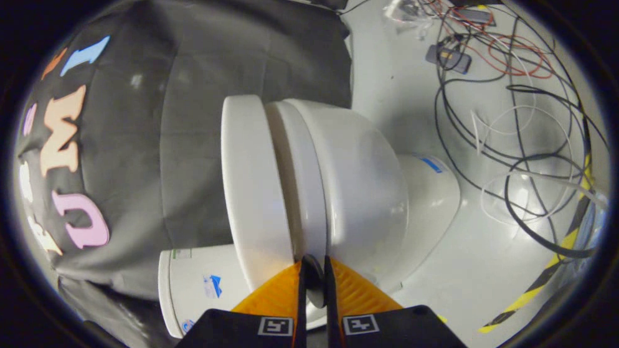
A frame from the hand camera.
* **estimated 3D distance, the toilet at (350, 199) to the closed lid at (253, 187) (centimetres):** 7.2
* **range delta the spot at (221, 101) minus the closed lid at (253, 187) (centimetres):** 47.2
* **range the spot at (280, 99) to the spot at (404, 124) (centimetres):** 41.7
* **range to the spot at (220, 160) (centimetres):** 64.8
* **closest between the spot at (169, 119) and the toilet at (350, 199):** toilet at (350, 199)
* **the spot at (197, 253) z-depth (centimetres):** 47.0
